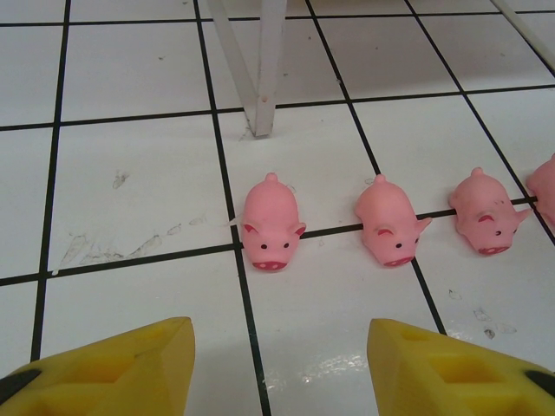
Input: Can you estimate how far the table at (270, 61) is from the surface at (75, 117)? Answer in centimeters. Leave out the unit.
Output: 13.5
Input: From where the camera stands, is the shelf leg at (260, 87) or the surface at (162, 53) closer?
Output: shelf leg at (260, 87)
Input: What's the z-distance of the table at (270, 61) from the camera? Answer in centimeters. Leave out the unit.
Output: 17.5
